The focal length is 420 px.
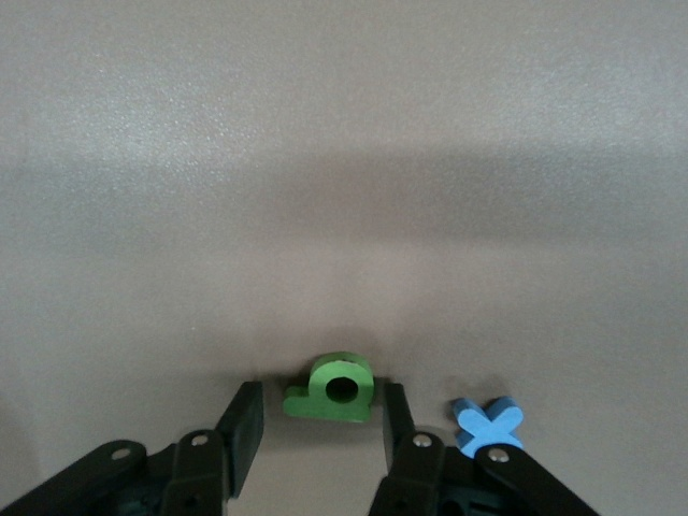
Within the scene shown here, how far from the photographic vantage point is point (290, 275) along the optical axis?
0.15m

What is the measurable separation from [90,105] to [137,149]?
2.0cm

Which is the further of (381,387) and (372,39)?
(381,387)

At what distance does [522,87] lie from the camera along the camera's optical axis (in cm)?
13.3

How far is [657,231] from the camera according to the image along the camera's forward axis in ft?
0.47

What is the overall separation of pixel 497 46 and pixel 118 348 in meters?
0.17

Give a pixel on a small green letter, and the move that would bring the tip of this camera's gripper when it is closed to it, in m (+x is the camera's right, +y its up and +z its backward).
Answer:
(333, 389), offset (0.005, 0.014, 0.008)

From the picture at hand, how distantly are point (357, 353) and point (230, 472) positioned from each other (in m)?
0.06

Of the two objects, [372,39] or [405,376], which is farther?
[405,376]

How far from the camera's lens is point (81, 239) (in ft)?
0.48

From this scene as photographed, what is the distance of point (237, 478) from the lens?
0.13 metres

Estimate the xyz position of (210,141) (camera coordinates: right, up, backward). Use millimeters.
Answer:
(-46, 40, -138)

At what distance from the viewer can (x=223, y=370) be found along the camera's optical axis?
15.7cm

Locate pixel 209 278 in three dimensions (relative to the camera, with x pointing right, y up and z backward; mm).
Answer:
(-50, -6, -149)

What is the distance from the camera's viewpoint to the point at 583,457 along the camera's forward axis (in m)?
0.17

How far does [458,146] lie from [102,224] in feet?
0.41

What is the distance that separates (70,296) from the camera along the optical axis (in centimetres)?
15.1
